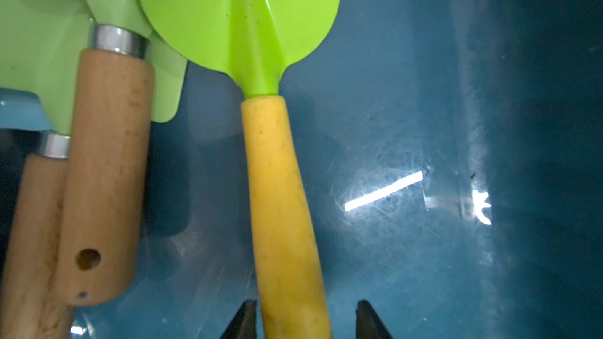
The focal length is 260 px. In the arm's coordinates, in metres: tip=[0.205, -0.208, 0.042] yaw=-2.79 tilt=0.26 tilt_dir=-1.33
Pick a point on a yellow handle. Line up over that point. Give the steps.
Yellow handle: pixel (297, 328)
Going straight down, the gripper lands at: (311, 292)
Error right in the picture ≈ -0.004 m
Error up in the picture ≈ 0.007 m (as if seen from straight overhead; perspective puts the point's pixel below the landing spot)
Picture right, in the arm's axes = (cos(yaw), sin(yaw)) = (cos(-2.79), sin(-2.79)) = (-0.939, -0.344)
Picture up, in the arm's axes = (-sin(yaw), cos(yaw)) = (0.344, -0.939)
Move = error right · picture right + error up · picture up = -0.004 · (-0.939, -0.344) + 0.007 · (0.344, -0.939) = (0.006, -0.005) m
Goal = tip + move = (0.205, -0.208) + (0.006, -0.005) = (0.211, -0.213) m
Length of the move = √(0.006² + (-0.005)²) = 0.008 m
Lined up already (within 0.02 m)? 0.008 < 0.02, so yes
